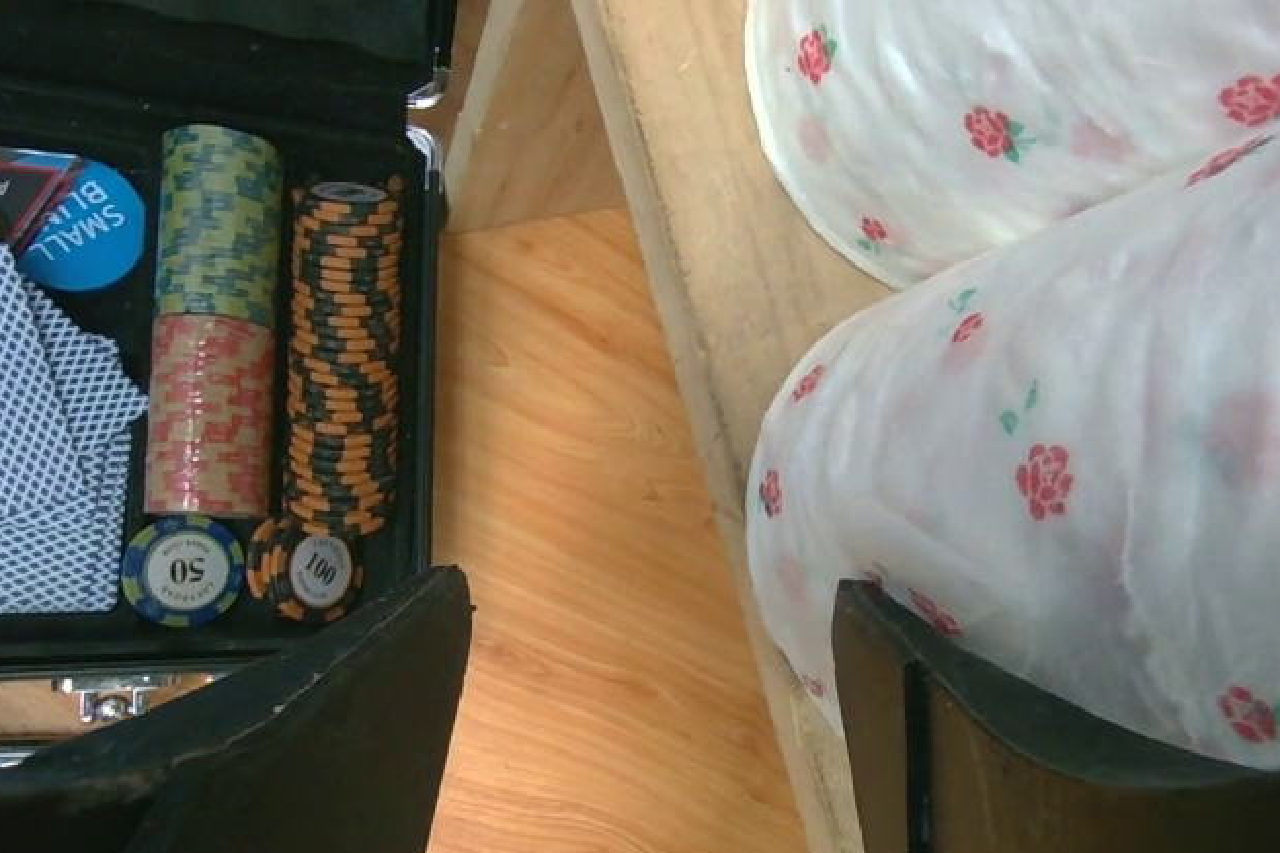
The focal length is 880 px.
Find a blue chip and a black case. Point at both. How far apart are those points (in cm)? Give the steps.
Blue chip: at (85, 253), depth ≈ 31.4 cm
Black case: at (60, 74), depth ≈ 30.2 cm
Difference across the image ≈ 5.9 cm
Depth difference = 31.4 - 30.2 = 1.2 cm
Straight-line distance = sqrt(difference across the image^2 + depth difference^2) = sqrt(5.9^2 + 1.2^2) = 6.0 cm
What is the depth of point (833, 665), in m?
0.16
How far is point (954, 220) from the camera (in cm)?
15.8
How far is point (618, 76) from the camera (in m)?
0.18
